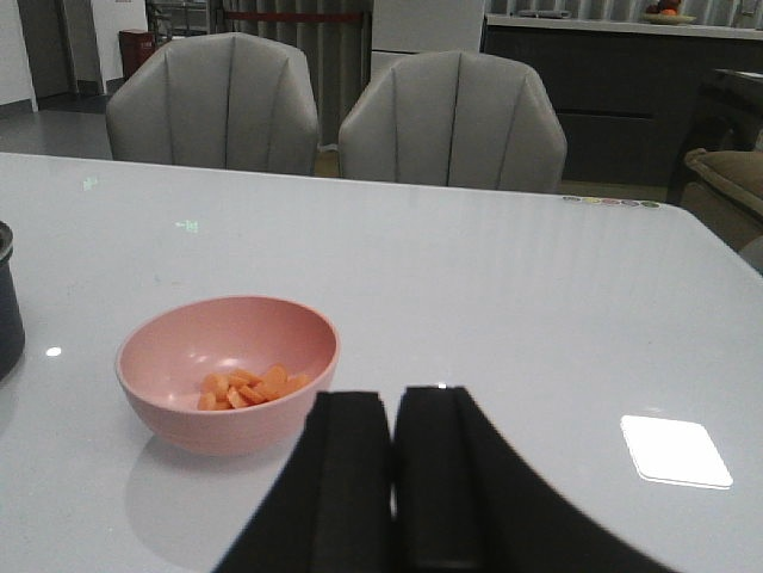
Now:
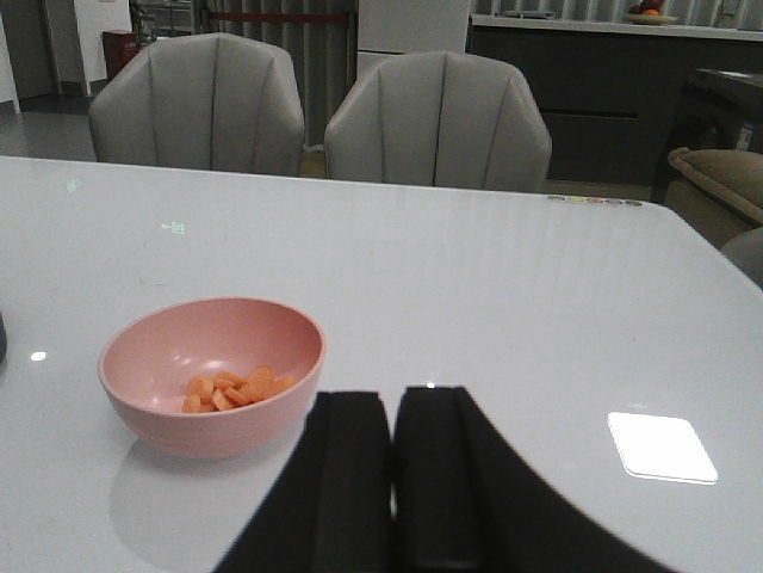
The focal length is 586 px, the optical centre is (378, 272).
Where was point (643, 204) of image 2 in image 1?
[659, 206]
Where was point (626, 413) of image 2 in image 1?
[640, 417]
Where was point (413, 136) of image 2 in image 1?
[426, 136]
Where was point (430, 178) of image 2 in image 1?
[444, 178]
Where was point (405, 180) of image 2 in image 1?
[419, 180]
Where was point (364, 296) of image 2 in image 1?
[377, 296]
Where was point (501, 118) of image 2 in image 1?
[515, 118]
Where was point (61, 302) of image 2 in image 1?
[78, 299]
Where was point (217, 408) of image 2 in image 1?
[232, 406]
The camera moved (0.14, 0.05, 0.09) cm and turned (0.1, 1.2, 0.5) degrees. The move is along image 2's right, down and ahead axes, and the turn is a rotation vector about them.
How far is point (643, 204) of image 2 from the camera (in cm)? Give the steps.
Same point in image 1: (659, 206)
Lens distortion: small
Without the rotation = (659, 206) rotated by (-0.1, -1.2, -0.5) degrees = (643, 205)
Disparity in y = 205 − 204 = 1 px, too small to triangulate
Depth ≈ 87.7 cm
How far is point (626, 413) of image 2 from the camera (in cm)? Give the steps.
Same point in image 1: (640, 417)
Lens distortion: small
Without the rotation = (640, 417) rotated by (-0.1, -1.2, -0.5) degrees = (627, 415)
Disparity in y = 415 − 413 = 2 px, too small to triangulate
Depth ≈ 42.0 cm
